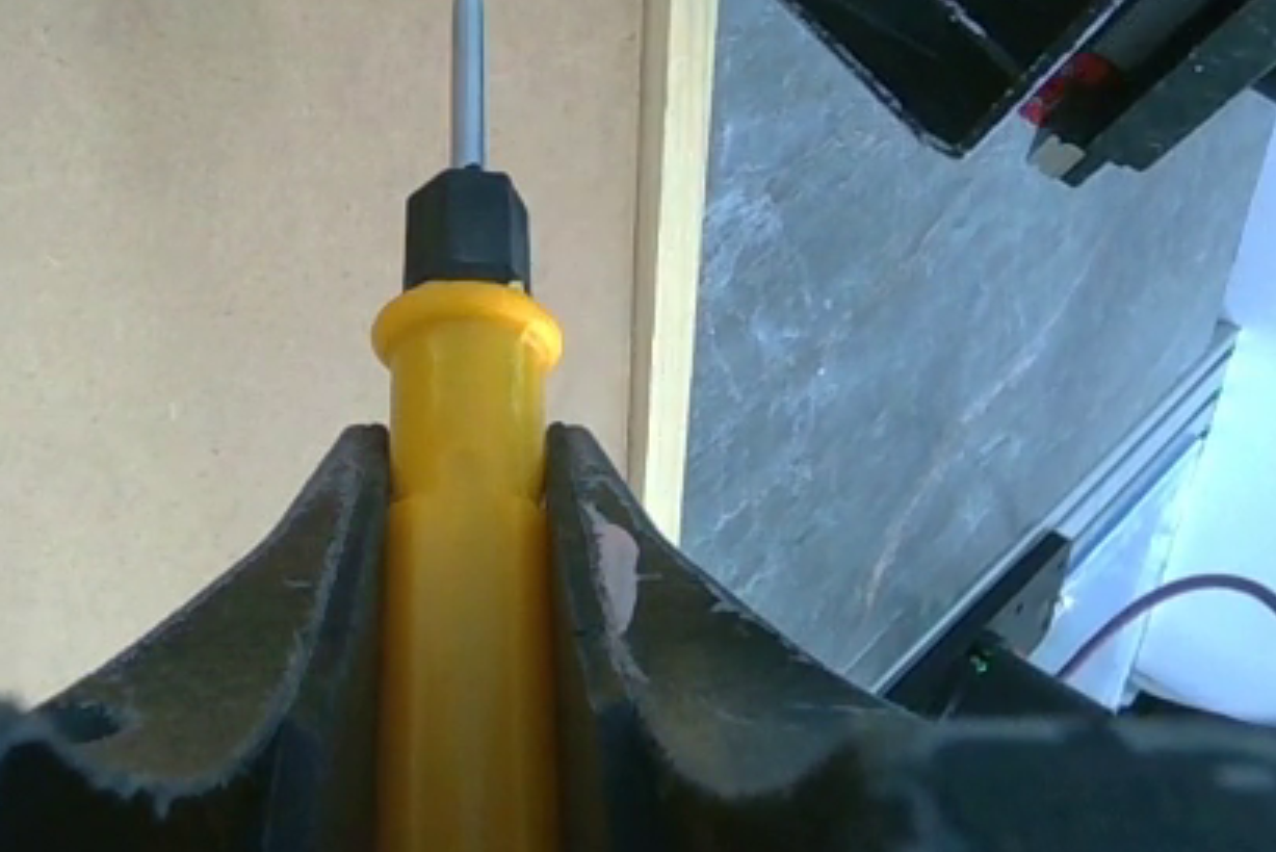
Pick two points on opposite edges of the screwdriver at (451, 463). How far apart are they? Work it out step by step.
True size ≈ 1.4 cm
Edges: (391, 463), (541, 463)
Apparent size = 541 - 391 = 150 px
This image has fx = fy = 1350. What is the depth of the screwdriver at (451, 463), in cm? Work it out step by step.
Distance from the camera = focal length × true size / apparent size = 1350 × 1.4 / 150 = 12.6 cm
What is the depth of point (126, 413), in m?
0.219
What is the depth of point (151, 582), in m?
0.237
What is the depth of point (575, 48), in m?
0.264
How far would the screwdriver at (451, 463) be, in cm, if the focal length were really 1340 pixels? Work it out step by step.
Distance from the camera = focal length × true size / apparent size = 1340 × 1.4 / 150 = 12.5 cm
